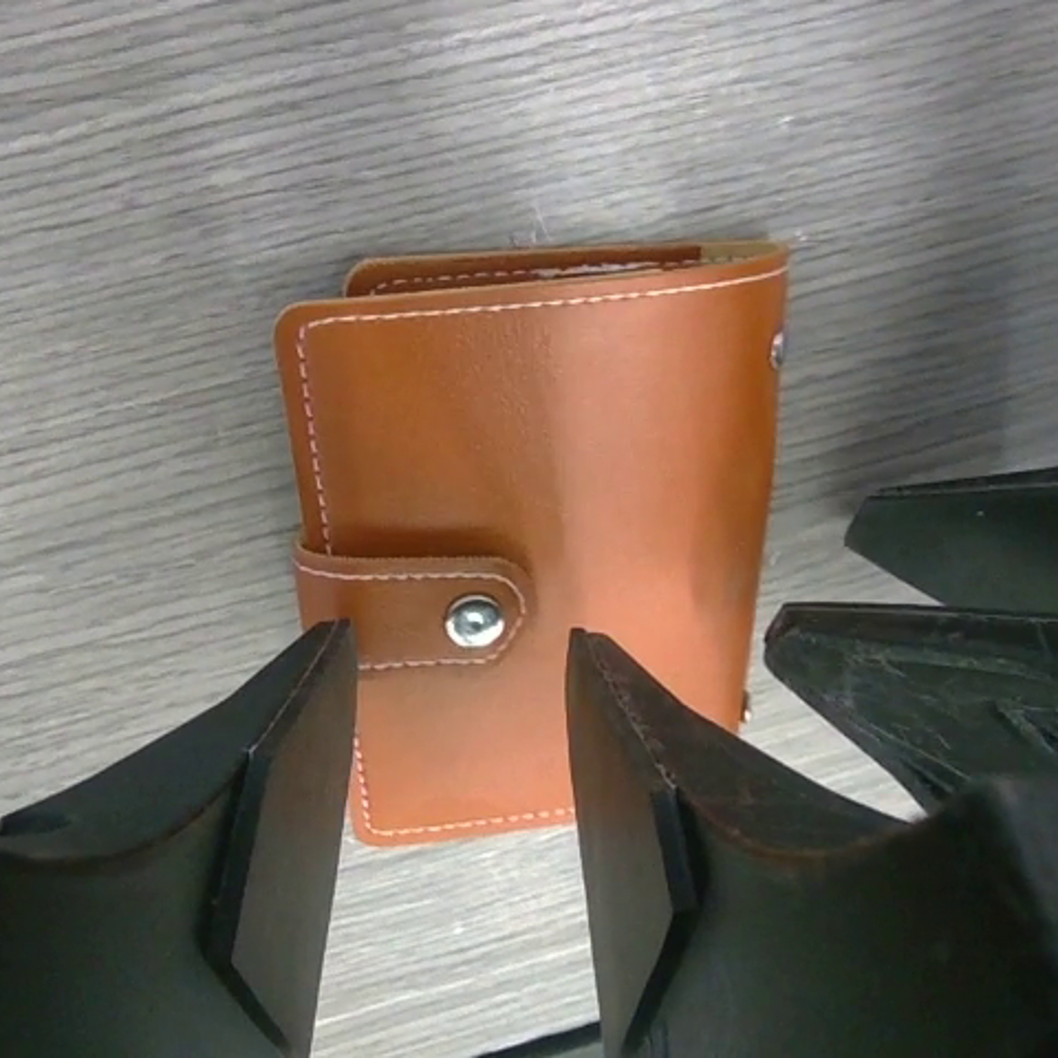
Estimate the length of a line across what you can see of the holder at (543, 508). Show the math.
Physical size ≈ 8.0 cm
Edges: (294, 557), (765, 531)
Size in the image = √((765 − 294)² + (557 − 531)²) = 472 px
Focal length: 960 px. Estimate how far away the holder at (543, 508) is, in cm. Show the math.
Distance from the camera = focal length × physical size / size in the image = 960 × 8.0 / 472 = 16.3 cm
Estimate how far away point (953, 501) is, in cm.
16.3
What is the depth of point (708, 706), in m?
0.177
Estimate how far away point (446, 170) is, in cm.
14.2
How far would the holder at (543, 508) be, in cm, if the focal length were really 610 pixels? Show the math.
Distance from the camera = focal length × physical size / size in the image = 610 × 8.0 / 472 = 10.3 cm
